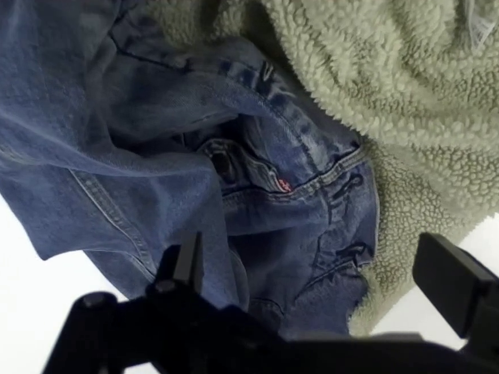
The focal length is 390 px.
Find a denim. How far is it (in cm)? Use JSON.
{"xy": [145, 143], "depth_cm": 27.0}
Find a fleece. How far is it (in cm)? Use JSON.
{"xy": [457, 74], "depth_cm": 25.6}
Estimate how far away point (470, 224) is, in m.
0.33
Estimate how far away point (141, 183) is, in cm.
27.6
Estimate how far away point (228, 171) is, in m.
0.34
